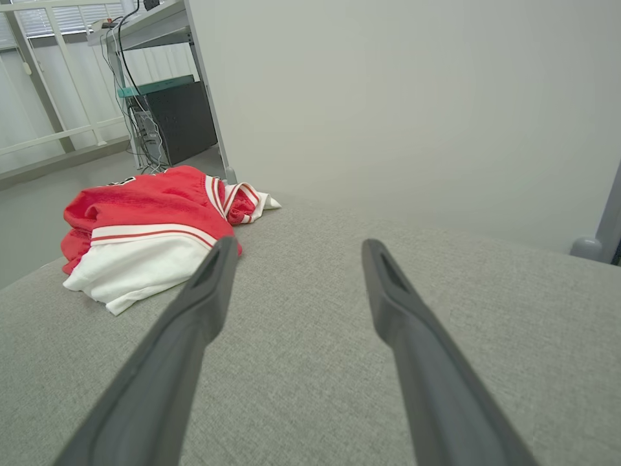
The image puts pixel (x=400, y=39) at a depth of 56 cm.
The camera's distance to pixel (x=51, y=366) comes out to 25 cm.
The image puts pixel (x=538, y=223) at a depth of 55 cm.
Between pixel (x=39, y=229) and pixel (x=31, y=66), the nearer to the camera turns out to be pixel (x=39, y=229).
